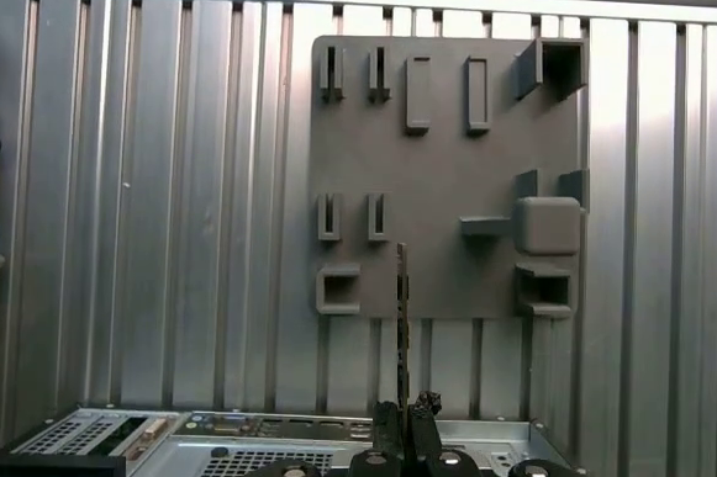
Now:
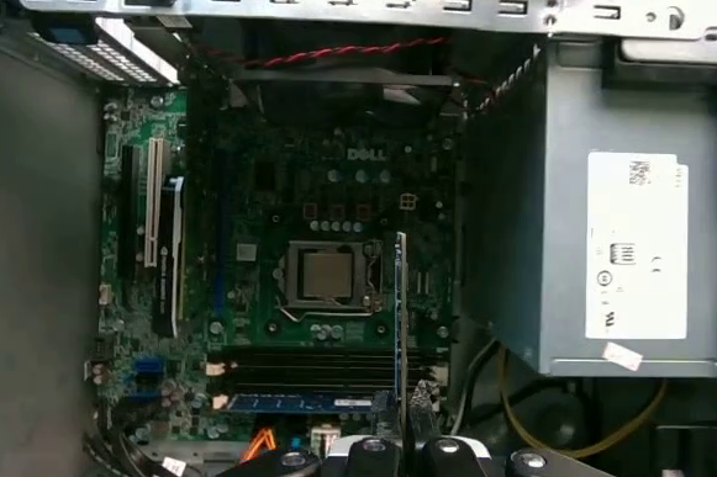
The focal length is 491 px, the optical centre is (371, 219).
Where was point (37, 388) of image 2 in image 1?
out of view
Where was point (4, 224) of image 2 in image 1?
out of view
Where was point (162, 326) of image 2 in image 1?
out of view
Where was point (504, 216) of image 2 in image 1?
out of view
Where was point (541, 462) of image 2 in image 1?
on the gripper
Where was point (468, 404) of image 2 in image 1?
out of view
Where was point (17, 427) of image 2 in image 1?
out of view
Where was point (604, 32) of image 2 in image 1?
out of view
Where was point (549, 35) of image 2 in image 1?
out of view
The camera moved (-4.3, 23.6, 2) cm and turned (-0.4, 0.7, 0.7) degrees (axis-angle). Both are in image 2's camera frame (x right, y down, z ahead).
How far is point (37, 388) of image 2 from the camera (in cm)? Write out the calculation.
In image 1: out of view, so can't triangulate
Depth by eye ≈ 27.7 cm
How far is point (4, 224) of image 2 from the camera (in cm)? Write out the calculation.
In image 1: out of view, so can't triangulate
Depth by eye ≈ 25.0 cm
